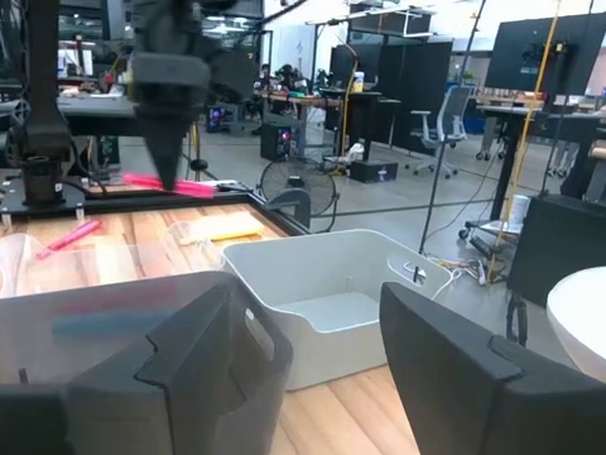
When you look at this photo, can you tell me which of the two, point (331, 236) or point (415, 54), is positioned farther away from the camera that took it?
Point (415, 54) is farther.

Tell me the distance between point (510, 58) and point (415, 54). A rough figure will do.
213cm

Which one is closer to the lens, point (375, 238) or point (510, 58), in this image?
Point (375, 238), it seems.

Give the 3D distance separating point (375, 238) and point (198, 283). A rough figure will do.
Looks like 23cm.

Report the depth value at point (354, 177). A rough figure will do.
Depth: 505cm.

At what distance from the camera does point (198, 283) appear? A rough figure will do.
Depth: 35cm.

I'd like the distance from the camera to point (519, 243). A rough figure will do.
236cm or so.

